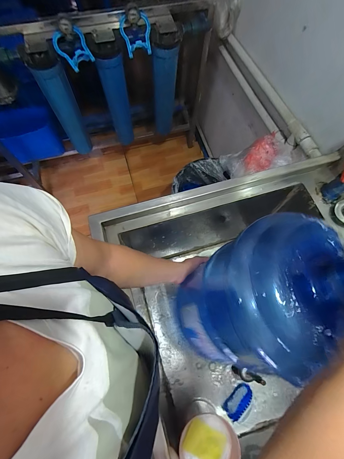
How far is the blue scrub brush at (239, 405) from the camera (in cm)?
71.5
